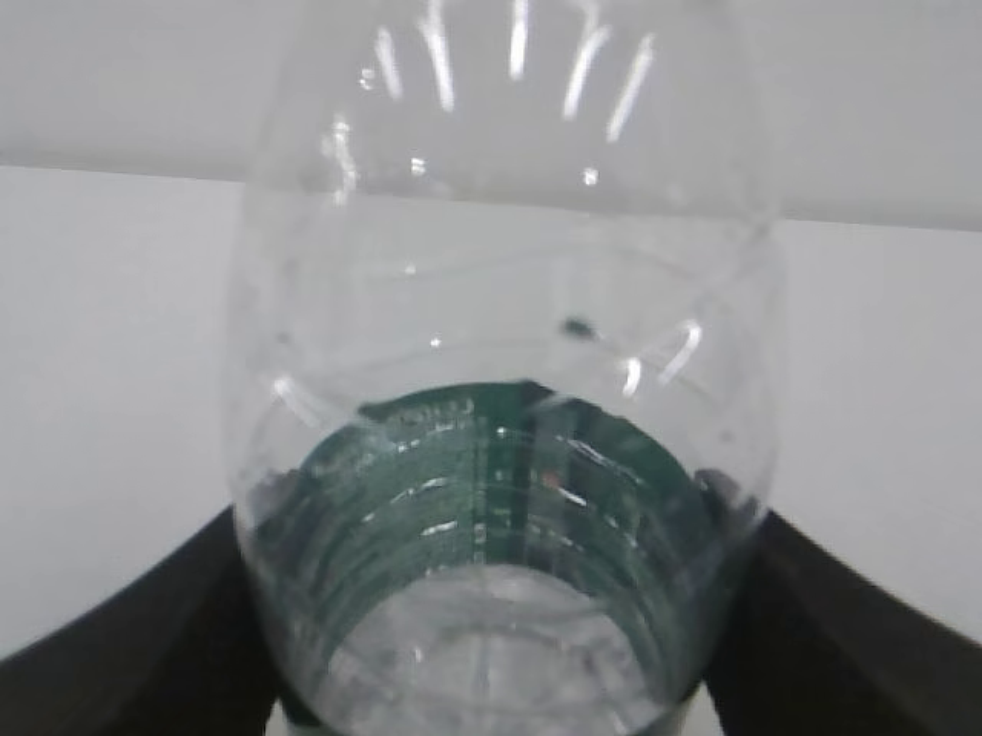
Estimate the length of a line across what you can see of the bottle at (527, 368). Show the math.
Actual size ≈ 18.8 cm
Edges: (226, 368), (774, 368)
Apparent size = 774 - 226 = 548 px
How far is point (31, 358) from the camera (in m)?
0.244
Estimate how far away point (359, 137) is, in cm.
35.7
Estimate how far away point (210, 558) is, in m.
0.090
